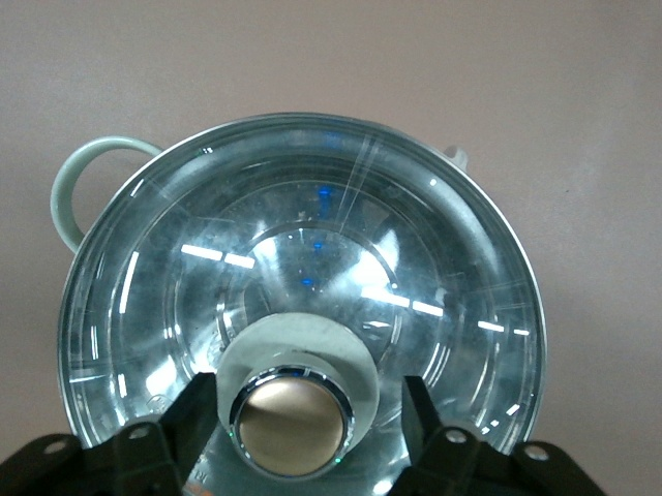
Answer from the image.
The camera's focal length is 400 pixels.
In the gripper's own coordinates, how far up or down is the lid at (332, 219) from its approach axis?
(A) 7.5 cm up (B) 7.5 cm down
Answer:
A
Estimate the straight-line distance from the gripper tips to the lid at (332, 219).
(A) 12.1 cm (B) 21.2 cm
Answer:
A
